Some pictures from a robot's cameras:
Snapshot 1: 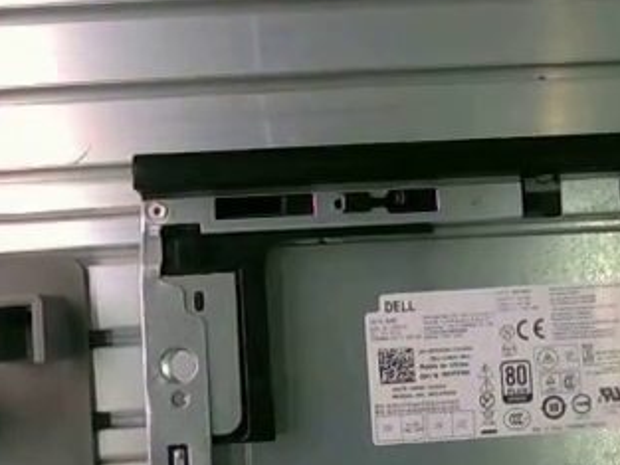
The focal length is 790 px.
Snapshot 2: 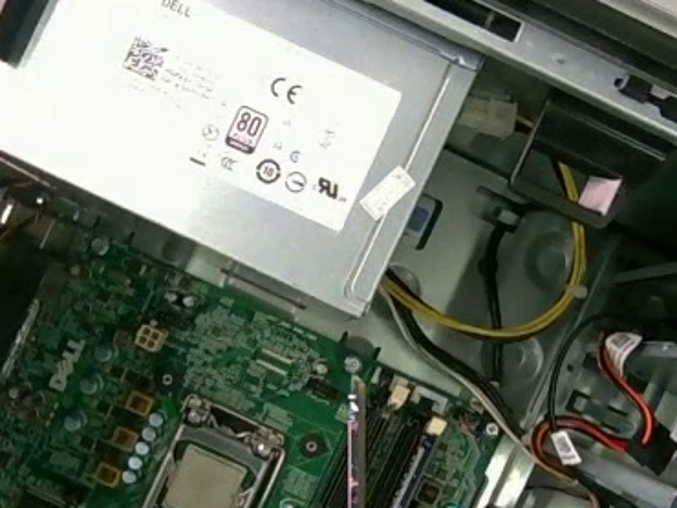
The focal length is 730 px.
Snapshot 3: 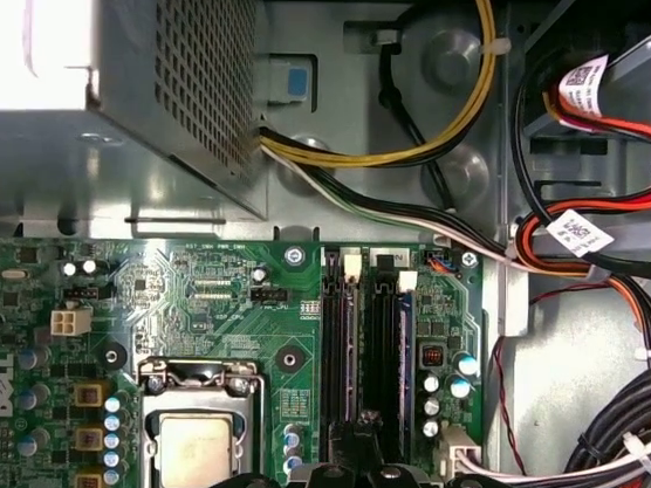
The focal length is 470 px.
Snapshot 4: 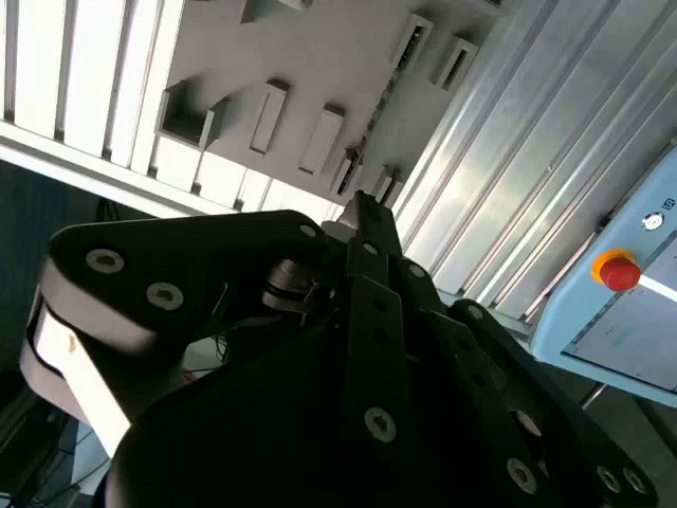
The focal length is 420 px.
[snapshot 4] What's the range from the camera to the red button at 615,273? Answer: 36.1 centimeters
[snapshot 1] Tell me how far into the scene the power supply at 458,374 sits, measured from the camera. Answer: 22.2 centimeters
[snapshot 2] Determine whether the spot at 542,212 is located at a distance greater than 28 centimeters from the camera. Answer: yes
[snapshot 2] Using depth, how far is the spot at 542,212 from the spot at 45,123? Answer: 24.1 centimeters
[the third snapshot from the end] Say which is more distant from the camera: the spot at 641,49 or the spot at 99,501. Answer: the spot at 99,501
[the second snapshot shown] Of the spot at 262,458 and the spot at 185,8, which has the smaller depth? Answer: the spot at 185,8
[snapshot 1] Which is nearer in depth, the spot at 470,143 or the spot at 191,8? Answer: the spot at 470,143
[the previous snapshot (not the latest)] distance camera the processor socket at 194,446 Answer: 18.5 centimeters
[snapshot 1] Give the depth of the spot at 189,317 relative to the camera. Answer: 20.6 centimeters
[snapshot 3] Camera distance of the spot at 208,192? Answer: 12.1 centimeters
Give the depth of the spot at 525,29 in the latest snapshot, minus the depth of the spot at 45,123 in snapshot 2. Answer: 10.4 centimeters
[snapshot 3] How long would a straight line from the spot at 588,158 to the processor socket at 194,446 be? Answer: 20.5 centimeters
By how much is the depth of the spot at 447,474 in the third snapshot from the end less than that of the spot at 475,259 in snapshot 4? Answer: 7.6 centimeters
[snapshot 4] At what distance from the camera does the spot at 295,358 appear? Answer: 8.1 centimeters
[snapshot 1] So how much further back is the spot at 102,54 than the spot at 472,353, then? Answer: 16.2 centimeters
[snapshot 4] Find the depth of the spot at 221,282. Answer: 9.9 centimeters
